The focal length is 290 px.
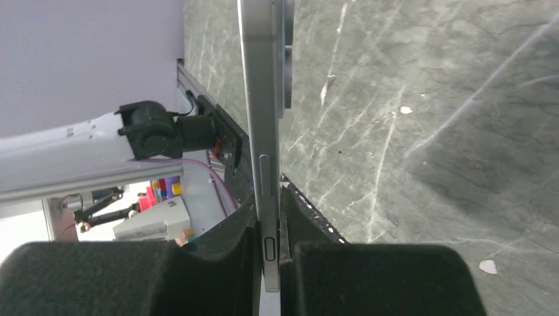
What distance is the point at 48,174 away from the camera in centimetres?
40.0

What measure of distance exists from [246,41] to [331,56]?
0.655ft

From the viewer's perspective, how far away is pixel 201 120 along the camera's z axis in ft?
1.589

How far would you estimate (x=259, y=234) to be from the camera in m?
0.094

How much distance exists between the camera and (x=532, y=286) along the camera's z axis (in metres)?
0.146

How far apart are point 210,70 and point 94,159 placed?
9.44 inches

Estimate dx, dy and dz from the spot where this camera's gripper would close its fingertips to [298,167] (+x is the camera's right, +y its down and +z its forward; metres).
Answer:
(0.021, -0.007, 0.169)

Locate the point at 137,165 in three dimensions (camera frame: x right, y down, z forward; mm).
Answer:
(-400, 24, 774)

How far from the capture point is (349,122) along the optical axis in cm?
24.1

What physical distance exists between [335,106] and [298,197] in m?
0.119

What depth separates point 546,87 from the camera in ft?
0.430

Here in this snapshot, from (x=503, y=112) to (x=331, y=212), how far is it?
168mm

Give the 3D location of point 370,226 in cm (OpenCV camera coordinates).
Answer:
(7.2, 5.8, 23.7)

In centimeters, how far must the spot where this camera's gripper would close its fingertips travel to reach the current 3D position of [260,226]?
5.5

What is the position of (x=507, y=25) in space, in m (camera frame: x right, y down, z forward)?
(0.110, -0.065, 0.140)

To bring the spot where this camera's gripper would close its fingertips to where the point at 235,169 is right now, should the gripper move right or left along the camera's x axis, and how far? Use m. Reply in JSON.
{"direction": "left", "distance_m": 0.075}

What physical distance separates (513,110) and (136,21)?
0.695m

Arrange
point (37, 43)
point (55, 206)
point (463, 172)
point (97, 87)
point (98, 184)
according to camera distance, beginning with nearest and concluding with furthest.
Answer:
1. point (463, 172)
2. point (37, 43)
3. point (97, 87)
4. point (98, 184)
5. point (55, 206)

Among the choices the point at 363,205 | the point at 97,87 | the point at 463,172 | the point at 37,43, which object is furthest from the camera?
the point at 97,87

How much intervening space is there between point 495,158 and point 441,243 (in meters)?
0.066

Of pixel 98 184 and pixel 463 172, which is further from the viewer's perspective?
pixel 98 184

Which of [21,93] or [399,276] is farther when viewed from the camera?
[21,93]

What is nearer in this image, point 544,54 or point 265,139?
point 265,139

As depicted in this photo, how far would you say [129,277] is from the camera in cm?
3.1

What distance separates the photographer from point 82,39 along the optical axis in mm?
581

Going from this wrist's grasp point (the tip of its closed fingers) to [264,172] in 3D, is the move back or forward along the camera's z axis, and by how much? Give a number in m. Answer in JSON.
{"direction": "back", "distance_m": 0.061}

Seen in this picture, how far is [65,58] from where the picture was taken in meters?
0.582
